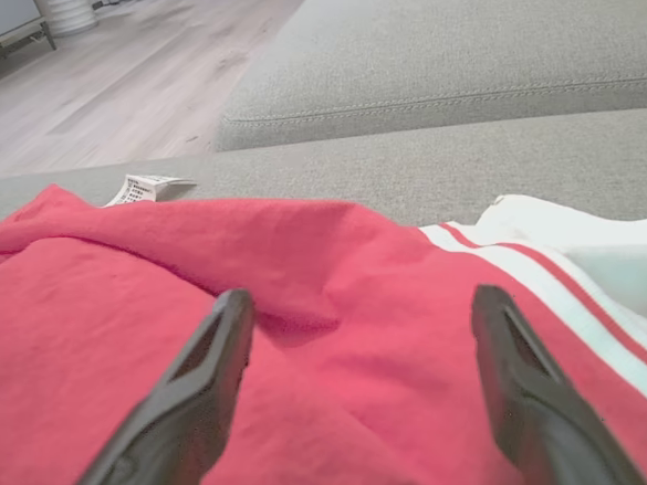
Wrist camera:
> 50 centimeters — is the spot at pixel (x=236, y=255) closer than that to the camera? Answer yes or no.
yes
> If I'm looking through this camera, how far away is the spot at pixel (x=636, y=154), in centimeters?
It's 28.1 centimeters away.
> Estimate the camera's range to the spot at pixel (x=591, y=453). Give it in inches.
2.6 inches.
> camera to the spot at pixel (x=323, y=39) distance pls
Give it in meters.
Roughly 0.650 meters.
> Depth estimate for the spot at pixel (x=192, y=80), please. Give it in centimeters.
The spot at pixel (x=192, y=80) sits about 191.7 centimeters away.
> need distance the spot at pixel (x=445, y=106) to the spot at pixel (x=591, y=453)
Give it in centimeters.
Best guess: 48.1 centimeters.
